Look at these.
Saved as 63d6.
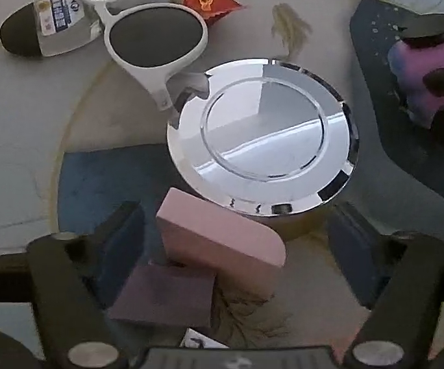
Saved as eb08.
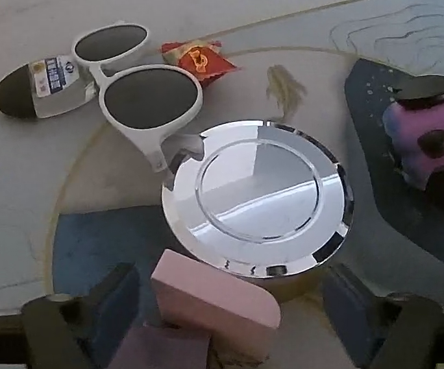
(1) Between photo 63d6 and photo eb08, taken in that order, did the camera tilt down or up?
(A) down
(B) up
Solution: (B)
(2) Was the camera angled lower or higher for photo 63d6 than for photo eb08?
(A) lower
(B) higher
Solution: (A)
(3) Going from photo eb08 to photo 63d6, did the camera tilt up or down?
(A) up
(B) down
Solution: (B)
